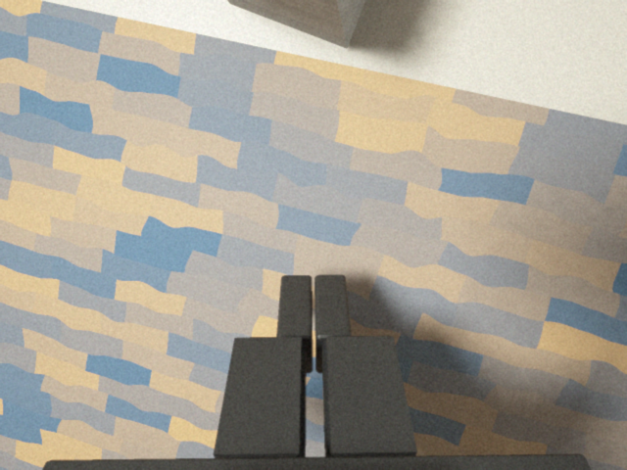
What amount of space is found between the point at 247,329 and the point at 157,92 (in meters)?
0.085

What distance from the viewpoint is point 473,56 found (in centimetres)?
11.5

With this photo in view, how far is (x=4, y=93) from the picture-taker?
13.7 cm

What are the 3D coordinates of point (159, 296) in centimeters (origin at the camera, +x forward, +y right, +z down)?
(14.1, -5.5, 2.2)

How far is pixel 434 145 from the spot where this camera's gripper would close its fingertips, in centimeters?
5.8

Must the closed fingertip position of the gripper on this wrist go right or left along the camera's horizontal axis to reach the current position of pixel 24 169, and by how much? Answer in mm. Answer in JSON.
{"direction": "left", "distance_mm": 103}

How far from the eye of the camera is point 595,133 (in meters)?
0.112

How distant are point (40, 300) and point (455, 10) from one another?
6.82 inches

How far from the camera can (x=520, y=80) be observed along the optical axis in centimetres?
11.5

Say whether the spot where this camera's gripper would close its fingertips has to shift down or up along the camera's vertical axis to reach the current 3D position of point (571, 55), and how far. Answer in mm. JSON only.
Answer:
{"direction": "up", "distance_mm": 69}

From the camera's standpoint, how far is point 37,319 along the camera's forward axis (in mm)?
151

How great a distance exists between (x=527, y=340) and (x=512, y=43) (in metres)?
0.090

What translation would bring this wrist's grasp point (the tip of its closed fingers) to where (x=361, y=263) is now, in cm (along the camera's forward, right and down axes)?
(0.9, 1.6, -0.8)

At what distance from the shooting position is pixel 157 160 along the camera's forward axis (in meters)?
0.133

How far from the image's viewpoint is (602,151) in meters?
0.113

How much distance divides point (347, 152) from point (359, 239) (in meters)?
0.028

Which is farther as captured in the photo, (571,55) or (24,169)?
(24,169)

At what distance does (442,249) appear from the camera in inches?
4.87

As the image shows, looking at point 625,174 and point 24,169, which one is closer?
point 625,174

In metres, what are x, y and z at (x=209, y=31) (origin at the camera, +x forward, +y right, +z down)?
(0.125, -0.033, -0.065)

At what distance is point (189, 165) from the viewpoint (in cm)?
13.1

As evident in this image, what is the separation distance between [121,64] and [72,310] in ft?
0.298

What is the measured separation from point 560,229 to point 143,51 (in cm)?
14.1

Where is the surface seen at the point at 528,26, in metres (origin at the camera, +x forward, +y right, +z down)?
(0.112, 0.061, -0.059)
